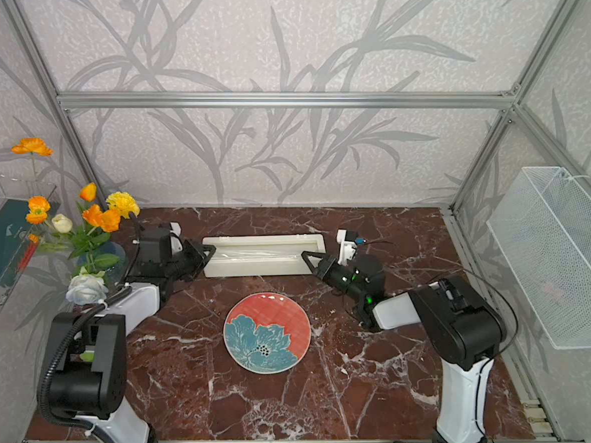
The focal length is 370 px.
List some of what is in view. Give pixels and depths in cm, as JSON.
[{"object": "red plate with teal flower", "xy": [265, 333], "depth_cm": 93.4}, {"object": "artificial flower bouquet", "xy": [96, 221], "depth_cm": 73.8}, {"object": "red pen", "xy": [31, 248], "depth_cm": 71.4}, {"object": "blue glass vase", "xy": [110, 247], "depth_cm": 93.2}]
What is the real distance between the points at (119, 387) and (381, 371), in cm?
62.5
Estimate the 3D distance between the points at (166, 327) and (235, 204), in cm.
48.5
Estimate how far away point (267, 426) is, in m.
0.808
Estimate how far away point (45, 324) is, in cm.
94.2
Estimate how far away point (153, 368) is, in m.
0.890
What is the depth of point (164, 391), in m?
0.854
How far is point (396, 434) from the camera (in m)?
0.797
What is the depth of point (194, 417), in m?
0.819
